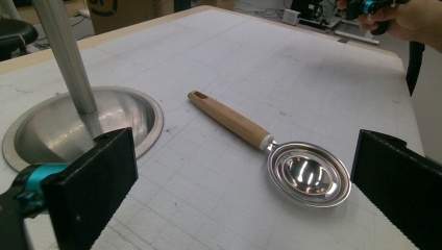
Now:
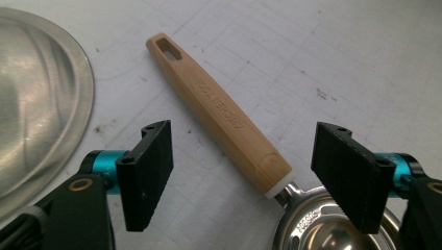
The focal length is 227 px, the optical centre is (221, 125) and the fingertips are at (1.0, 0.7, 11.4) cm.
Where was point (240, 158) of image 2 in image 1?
[244, 131]
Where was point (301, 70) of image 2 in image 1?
[270, 104]
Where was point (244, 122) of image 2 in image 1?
[244, 117]
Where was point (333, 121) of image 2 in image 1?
[292, 124]
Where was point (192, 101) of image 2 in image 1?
[216, 113]
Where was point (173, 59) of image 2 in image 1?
[203, 100]
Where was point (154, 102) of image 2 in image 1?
[195, 119]
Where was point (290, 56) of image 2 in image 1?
[263, 99]
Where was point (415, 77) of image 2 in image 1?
[333, 105]
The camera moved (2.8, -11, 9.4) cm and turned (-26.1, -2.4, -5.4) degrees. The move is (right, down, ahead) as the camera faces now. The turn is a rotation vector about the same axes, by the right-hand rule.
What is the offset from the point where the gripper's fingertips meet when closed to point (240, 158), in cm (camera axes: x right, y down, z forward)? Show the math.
Match in image 1: (244, 131)
Lens distortion: small
Corrected for the turn = (244, 131) rotated by (26.1, 2.4, 5.4) degrees = (261, 24)
Disparity in y = 24 − 158 = -134 px
Pixels from centre = 24 − 125 = -101 px
Depth = (focal length × move down − pixels from centre × move ahead) / disparity = (227 × (-11) − (-101) × 9.4) / (-134) = (-2497 − (-949.4)) / (-134) = -1547.6 / (-134) = 11.5 cm
Right of the camera = (x − centre x) × depth / focal length = (240 − 221) × 11.5 / 227 = 1.0 cm
Down from the camera = (y − centre y) × depth / focal length = (158 − 125) × 11.5 / 227 = 1.7 cm
Offset = (right, down, depth) − fingertips = (1.0, 1.7, 11.5) − (1.0, 0.7, 11.4) = (0.0, 1.0, 0.1) cm
Would the fingertips close on that exact spot? yes
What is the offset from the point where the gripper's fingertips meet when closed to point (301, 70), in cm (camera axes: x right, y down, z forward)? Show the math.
Match in image 1: (270, 104)
Lens distortion: small
Corrected for the turn = (270, 104) rotated by (26.1, 2.4, 5.4) degrees = (297, -8)
Disparity in y = -8 − 70 = -78 px
Pixels from centre = -8 − 125 = -133 px
Depth = (focal length × move down − pixels from centre × move ahead) / disparity = (227 × (-11) − (-133) × 9.4) / (-78) = (-2497 − (-1250.2)) / (-78) = -1246.8 / (-78) = 16.0 cm
Right of the camera = (x − centre x) × depth / focal length = (301 − 221) × 16.0 / 227 = 5.6 cm
Down from the camera = (y − centre y) × depth / focal length = (70 − 125) × 16.0 / 227 = -3.9 cm
Offset = (right, down, depth) − fingertips = (5.6, -3.9, 16.0) − (1.0, 0.7, 11.4) = (4.6, -4.6, 4.6) cm
Would the fingertips close on that exact spot? no
